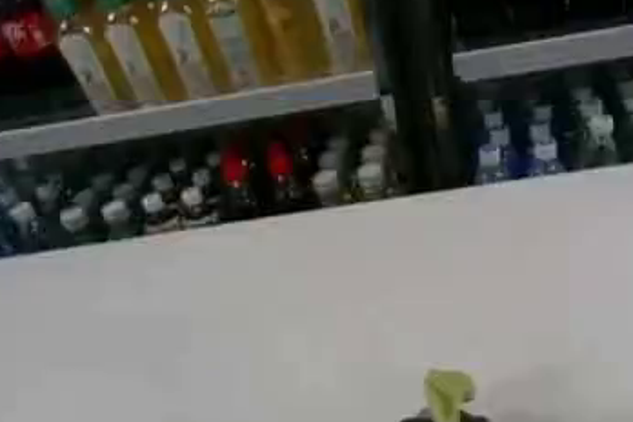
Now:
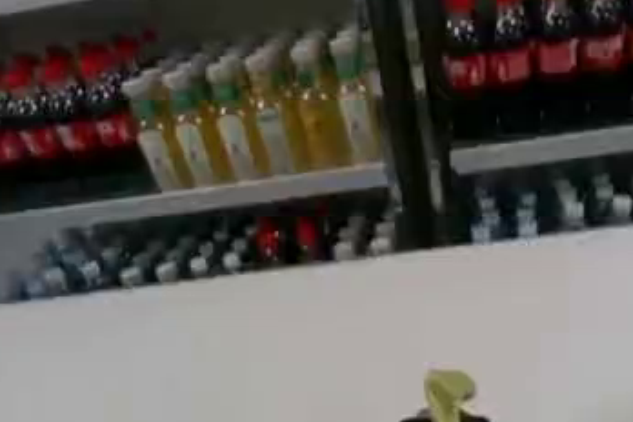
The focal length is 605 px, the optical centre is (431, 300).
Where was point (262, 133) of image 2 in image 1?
[217, 36]
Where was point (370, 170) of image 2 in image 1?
[354, 80]
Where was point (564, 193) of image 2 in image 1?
[587, 105]
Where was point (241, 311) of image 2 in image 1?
[187, 290]
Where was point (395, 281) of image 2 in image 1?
[414, 237]
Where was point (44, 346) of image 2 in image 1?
out of view
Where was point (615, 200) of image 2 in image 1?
out of view
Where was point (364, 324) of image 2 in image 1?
[376, 311]
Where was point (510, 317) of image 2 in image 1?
[606, 298]
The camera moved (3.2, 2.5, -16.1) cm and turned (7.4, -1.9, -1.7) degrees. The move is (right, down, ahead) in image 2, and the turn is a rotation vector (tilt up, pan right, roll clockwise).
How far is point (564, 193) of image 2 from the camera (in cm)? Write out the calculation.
In image 1: (587, 105)
Lens distortion: small
With the camera's turn undone = (587, 105) rotated by (-7.4, 1.9, 1.7) degrees = (608, 192)
Disparity in x = 608 - 564 = 44 px
Pixels from centre = 608 - 431 = 177 px
Depth = (focal length * move right - pixels from centre * move ahead) / disparity = (605 * 3.2 - 177 * (-16.1)) / 44 = (1936 - (-2849.7)) / 44 = 4785.7 / 44 = 108.8 cm
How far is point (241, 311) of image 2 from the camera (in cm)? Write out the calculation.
In image 1: (187, 290)
Lens distortion: small
With the camera's turn undone = (187, 290) rotated by (-7.4, 1.9, 1.7) degrees = (208, 361)
Disparity in y = 361 - 311 = 50 px
Pixels from centre = 361 - 300 = 61 px
Depth = (focal length * move down - pixels from centre * move ahead) / disparity = (605 * 2.5 - 61 * (-16.1)) / 50 = (1512.5 - (-982.1)) / 50 = 2494.6 / 50 = 49.9 cm
